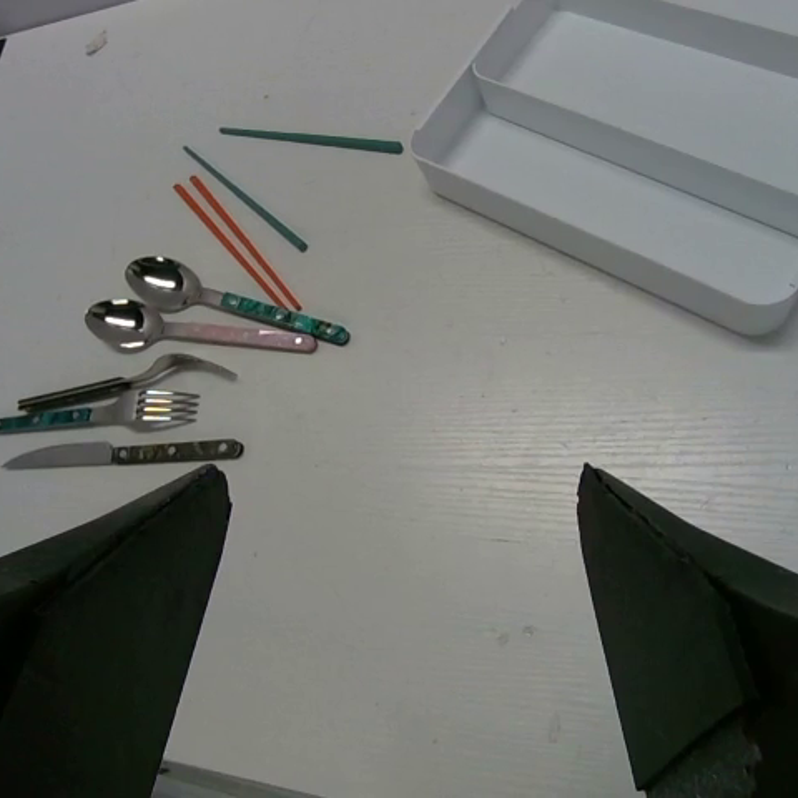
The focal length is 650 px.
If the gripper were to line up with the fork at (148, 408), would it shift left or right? Left.
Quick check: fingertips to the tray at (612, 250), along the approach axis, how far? About 229 mm.
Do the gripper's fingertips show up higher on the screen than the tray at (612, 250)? No.
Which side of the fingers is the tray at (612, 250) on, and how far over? 111 mm to the right.
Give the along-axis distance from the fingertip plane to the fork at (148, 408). About 236 mm.
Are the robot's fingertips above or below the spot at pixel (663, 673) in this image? Above.
